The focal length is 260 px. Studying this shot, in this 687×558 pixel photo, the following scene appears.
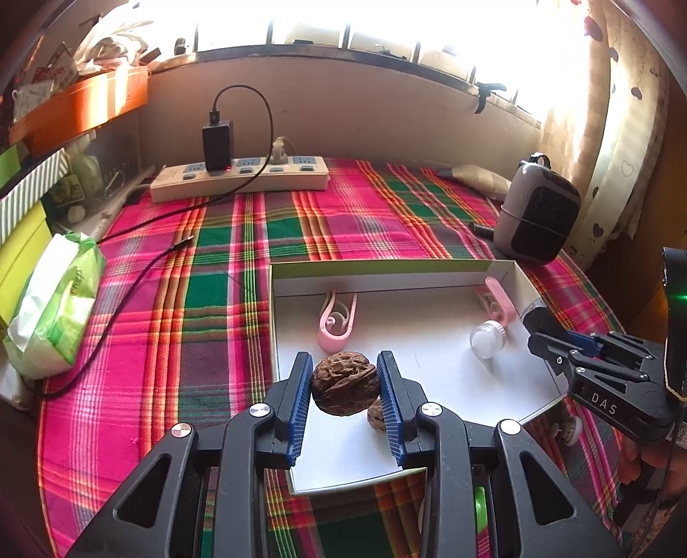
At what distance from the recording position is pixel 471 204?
41.3 centimetres

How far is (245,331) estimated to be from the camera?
182 millimetres

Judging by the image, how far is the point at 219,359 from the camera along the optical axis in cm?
16.4

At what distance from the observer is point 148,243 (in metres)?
0.229

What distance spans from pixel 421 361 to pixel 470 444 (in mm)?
121

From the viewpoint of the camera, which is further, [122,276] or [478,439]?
[122,276]

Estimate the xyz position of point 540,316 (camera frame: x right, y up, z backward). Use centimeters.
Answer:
(15.9, -2.0, -17.1)

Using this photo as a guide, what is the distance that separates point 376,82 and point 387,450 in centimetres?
54.4

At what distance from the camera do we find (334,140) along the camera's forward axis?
1.472ft

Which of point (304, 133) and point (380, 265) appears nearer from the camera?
point (380, 265)

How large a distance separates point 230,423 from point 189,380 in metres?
0.105

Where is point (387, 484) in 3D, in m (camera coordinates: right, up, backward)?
(0.026, -0.112, -0.123)

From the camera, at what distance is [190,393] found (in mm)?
142

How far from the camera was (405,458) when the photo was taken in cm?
6.5

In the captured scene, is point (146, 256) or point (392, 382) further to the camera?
point (146, 256)

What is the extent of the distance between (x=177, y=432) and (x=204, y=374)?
102 mm

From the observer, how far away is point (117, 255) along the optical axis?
20.9 centimetres

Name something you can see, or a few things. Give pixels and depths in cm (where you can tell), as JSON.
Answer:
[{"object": "white box", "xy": [275, 326]}, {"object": "walnut", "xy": [345, 381], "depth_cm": 10.4}]
